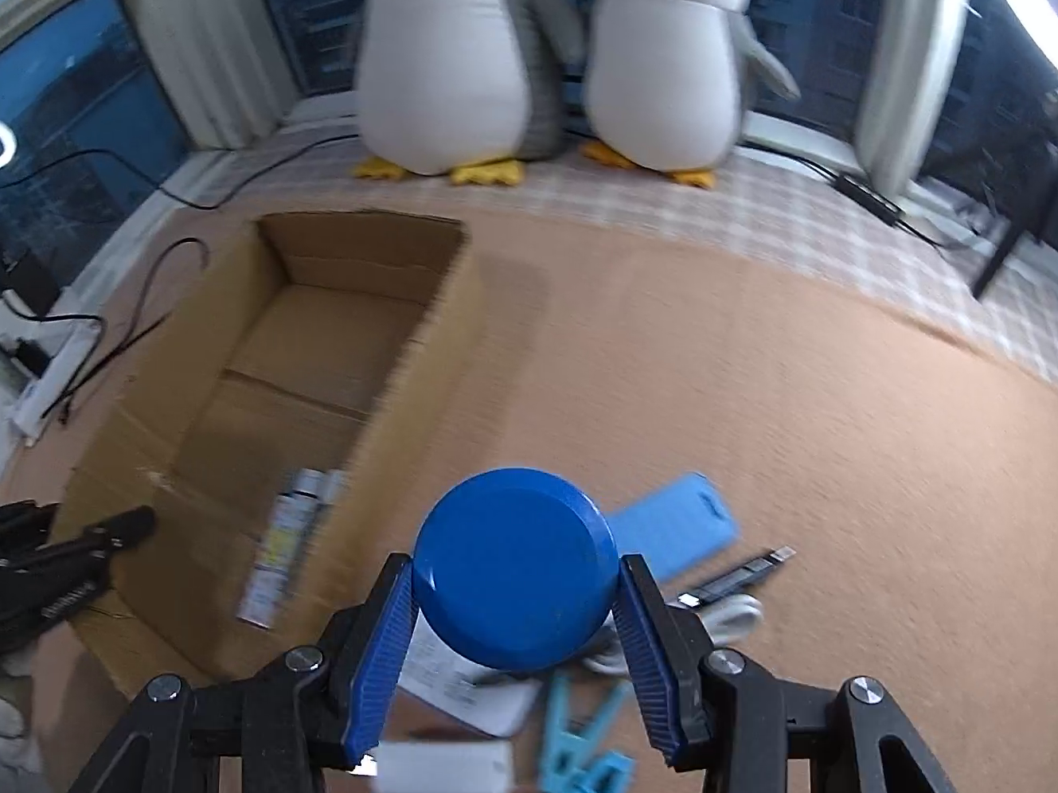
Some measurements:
For someone behind the camera facing the same way, is the box at (322, 341) on their left-hand side?
=> yes
If the box at (322, 341) were knocked straight sideways toward the closer of the photo's left and right edges, which edge would it head for, right or left?
=> left
